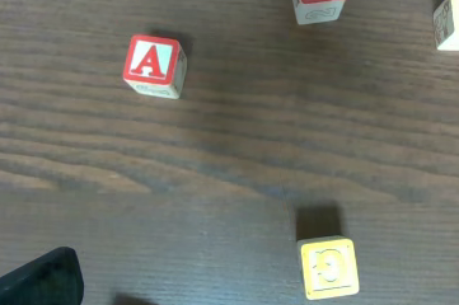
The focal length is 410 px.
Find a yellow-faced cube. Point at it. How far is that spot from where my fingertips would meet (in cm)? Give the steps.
Where the fingertips would meet: pixel (277, 272), depth ≈ 9.5 cm
Yellow-faced cube: pixel (324, 253), depth ≈ 23.2 cm
Ahead = object depth - fingertip depth = 23.2 - 9.5 = 13.7 cm
Right of the fingertips ≈ 2.6 cm
Down from the fingertips ≈ 3.8 cm
Total distance = sqrt(ahead^2 + right^2 + down^2) = sqrt(13.7^2 + 2.6^2 + 3.8^2) = 14.5 cm
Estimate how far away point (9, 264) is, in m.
0.251
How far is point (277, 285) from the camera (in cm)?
25.7
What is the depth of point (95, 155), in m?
0.267
